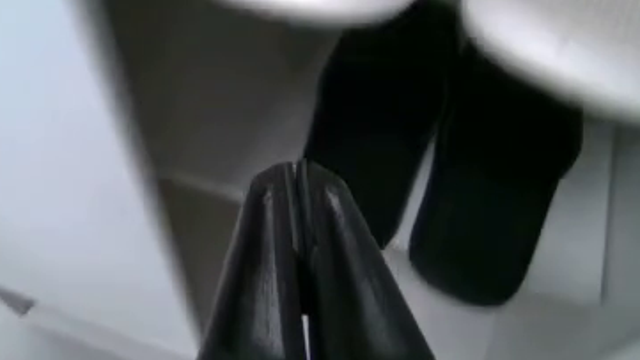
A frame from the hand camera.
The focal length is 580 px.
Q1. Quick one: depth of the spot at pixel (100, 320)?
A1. Along the camera's viewing axis, the spot at pixel (100, 320) is 56.3 centimeters out.

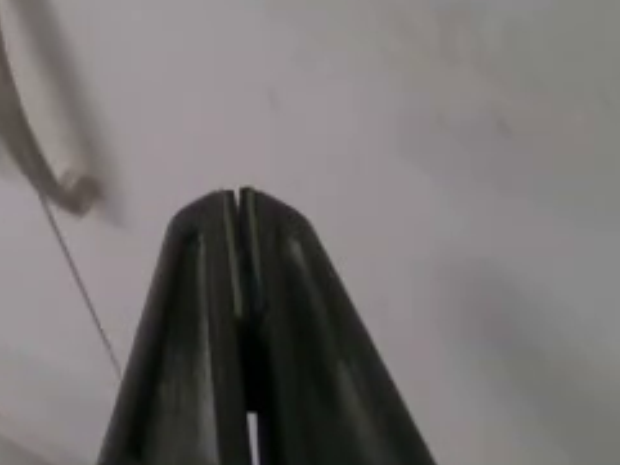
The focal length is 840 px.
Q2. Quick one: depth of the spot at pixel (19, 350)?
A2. Along the camera's viewing axis, the spot at pixel (19, 350) is 48.4 centimeters out.

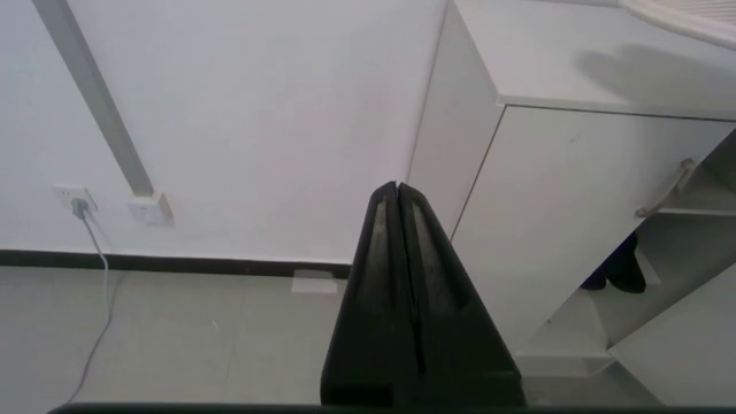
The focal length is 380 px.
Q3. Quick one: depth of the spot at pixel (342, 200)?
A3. Along the camera's viewing axis, the spot at pixel (342, 200) is 92.2 centimeters out.

